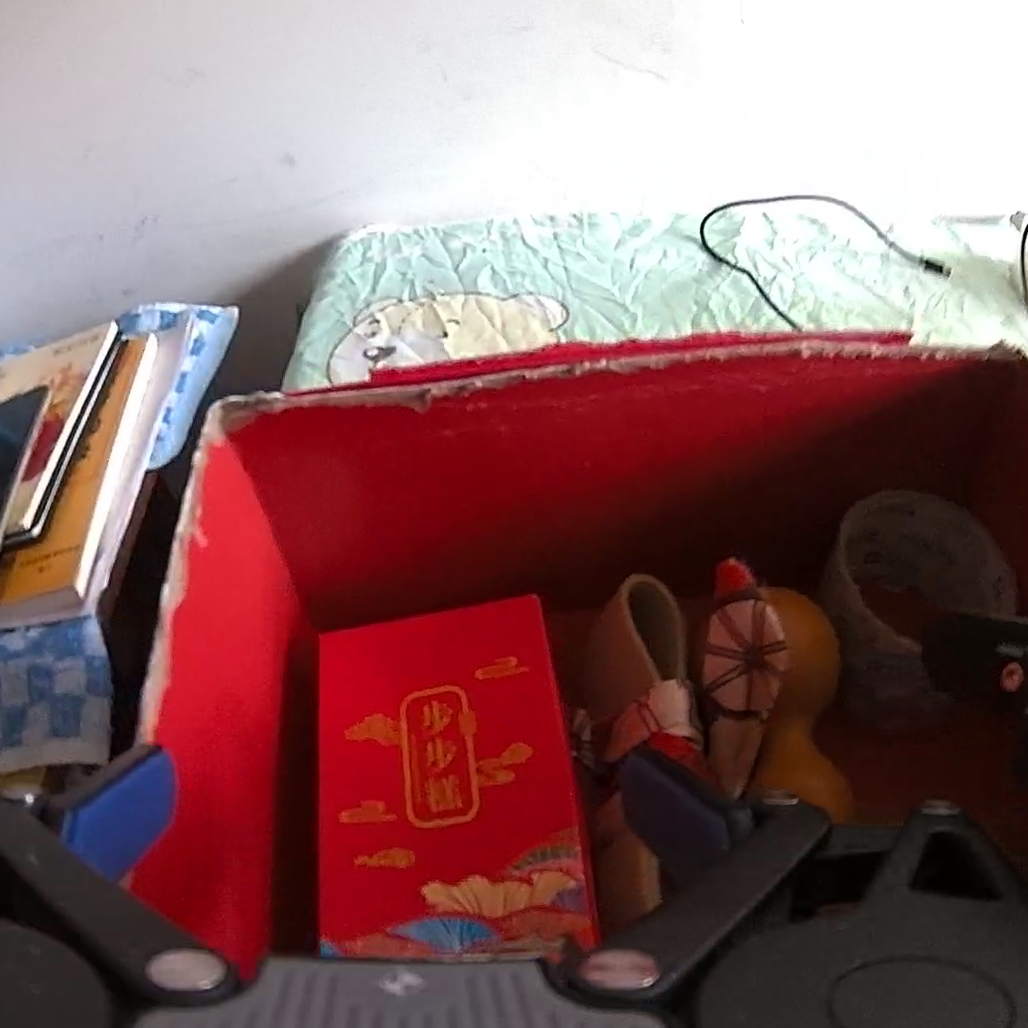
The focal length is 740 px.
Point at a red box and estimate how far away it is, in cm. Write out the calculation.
Location: (452, 840)
Endpoints: (318, 797), (572, 771)
Size in pixels = √((572 - 318)² + (797 - 771)²) = 255 px
Physical size ≈ 7.9 cm
Distance from the camera = focal length · physical size / size in pixels = 740 · 7.9 / 255 = 22.9 cm
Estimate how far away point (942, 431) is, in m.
0.220
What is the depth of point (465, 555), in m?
0.277
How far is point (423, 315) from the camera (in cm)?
47.2
